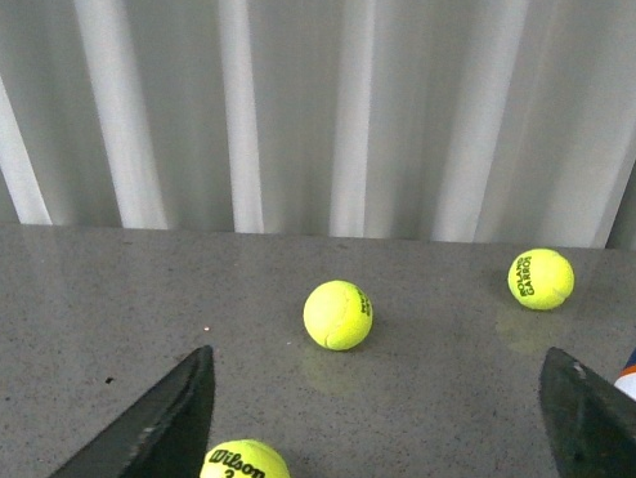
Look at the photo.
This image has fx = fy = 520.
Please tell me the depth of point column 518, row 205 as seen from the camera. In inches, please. 28.0 inches
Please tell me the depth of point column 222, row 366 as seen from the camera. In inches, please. 19.0 inches
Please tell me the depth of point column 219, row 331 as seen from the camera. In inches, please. 20.7 inches
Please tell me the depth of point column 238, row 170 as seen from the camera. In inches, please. 26.6 inches
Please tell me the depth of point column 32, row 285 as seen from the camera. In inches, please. 23.0 inches
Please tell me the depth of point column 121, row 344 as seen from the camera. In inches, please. 19.8 inches
